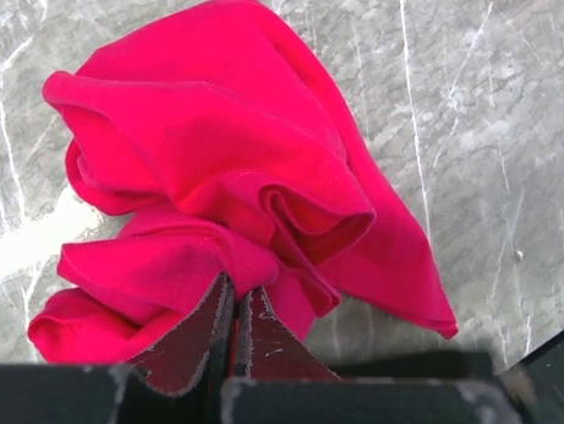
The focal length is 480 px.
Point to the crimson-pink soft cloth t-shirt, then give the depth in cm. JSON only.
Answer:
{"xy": [226, 163], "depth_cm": 18.3}

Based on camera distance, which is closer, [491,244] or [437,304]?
[437,304]

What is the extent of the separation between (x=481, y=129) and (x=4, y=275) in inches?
14.29

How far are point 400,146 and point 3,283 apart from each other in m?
0.29

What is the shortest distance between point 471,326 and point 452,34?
0.23 meters

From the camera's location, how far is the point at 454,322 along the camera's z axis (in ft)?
1.16

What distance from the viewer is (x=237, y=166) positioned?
0.18 meters

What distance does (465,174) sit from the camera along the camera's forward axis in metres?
0.38

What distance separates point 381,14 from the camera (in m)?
0.38

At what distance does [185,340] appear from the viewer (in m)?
0.09

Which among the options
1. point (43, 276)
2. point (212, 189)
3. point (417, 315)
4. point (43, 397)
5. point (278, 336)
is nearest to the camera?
point (43, 397)

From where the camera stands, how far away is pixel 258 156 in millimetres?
181

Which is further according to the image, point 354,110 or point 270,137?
point 354,110

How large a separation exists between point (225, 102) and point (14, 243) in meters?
0.19

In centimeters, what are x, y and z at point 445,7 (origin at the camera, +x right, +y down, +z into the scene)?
(13.1, -16.3, 39.2)

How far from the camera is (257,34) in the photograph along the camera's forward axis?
25.0cm

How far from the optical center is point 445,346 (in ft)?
1.20

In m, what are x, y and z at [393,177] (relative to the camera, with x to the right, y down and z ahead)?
(0.083, -0.026, 0.366)
